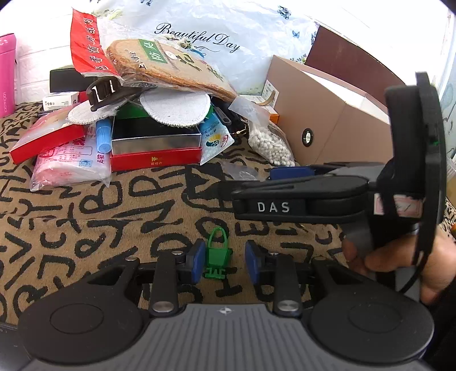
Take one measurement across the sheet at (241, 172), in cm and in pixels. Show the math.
Actual size: about 5.3 cm
Endpoints: (222, 169), (266, 178)
Apparent size = sqrt((266 - 222)^2 + (178 - 169)^2) = 45 px
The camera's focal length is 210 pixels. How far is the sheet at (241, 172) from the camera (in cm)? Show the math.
Distance = focal length * actual size / apparent size = 210 * 5.3 / 45 = 24.7 cm
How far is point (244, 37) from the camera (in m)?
0.341
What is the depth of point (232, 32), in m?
0.331
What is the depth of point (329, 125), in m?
0.225
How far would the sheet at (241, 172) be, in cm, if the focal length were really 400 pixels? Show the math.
Distance = focal length * actual size / apparent size = 400 * 5.3 / 45 = 47.1 cm
